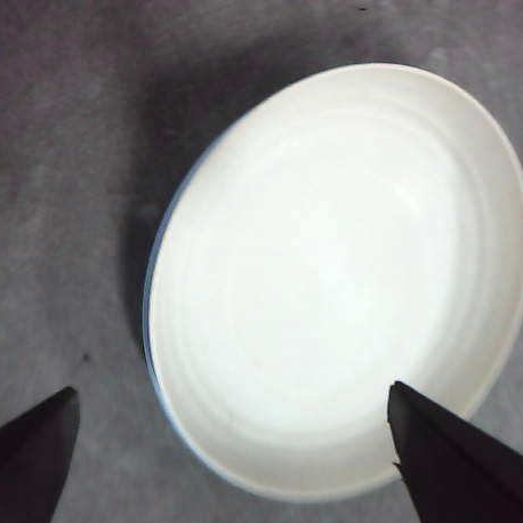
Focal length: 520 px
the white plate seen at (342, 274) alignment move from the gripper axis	5.2 centimetres right, 2.0 centimetres down
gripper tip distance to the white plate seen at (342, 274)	15.0 centimetres
